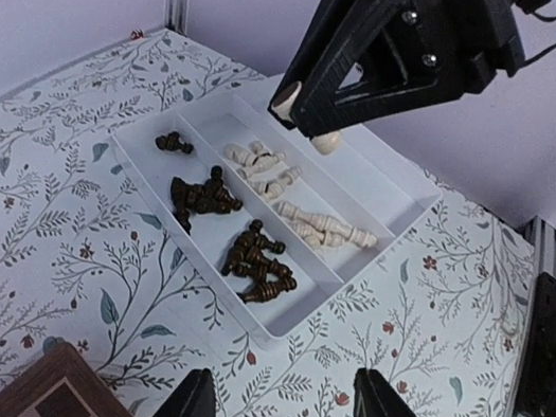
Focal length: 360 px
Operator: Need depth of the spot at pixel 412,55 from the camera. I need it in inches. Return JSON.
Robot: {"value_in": 5.4}
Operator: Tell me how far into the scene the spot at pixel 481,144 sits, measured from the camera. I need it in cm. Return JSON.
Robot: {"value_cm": 45.4}
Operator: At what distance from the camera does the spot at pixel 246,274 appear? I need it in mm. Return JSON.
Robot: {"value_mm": 303}
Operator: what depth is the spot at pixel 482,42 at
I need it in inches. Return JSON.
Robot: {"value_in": 4.9}
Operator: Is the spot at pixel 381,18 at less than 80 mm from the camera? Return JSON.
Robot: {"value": false}
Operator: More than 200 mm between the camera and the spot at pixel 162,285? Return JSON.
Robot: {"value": true}
